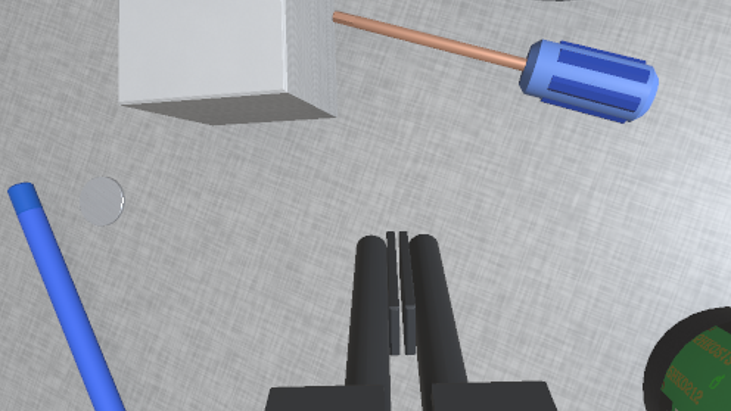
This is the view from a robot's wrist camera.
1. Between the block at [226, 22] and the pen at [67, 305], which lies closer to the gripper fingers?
Of the block at [226, 22] and the pen at [67, 305], the one closer to the gripper's fingertips is the block.
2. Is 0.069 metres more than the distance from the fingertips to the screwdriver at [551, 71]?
no
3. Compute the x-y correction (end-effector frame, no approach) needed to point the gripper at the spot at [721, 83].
Getting the TCP in line with the spot at [721, 83] takes 0.13 metres to the right and 0.03 metres up.
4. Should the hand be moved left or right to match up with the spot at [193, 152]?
To line up with the spot at [193, 152], the gripper must shift left.
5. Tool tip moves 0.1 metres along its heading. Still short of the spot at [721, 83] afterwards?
no
